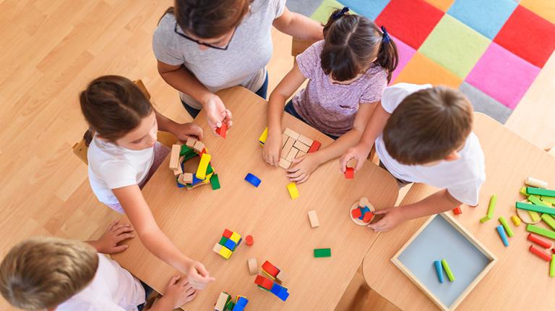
The width of the boy with short hair at (423, 148) is 1 ft.
Comparing the purple t-shirt at (332, 96) and the boy with short hair at (423, 148), the smaller distance from the camera belongs to the boy with short hair.
The picture puts the boy's white t-shirt at (439, 173) at a depth of 5 ft.
The physical width of the purple t-shirt at (332, 96) comes out to 1 ft.
Measured from the camera, the pile of colored blocks at (201, 170) is 5 ft away.
Between the pile of colored blocks at (201, 170) and the boy's white t-shirt at (439, 173), the distance is 2 ft.
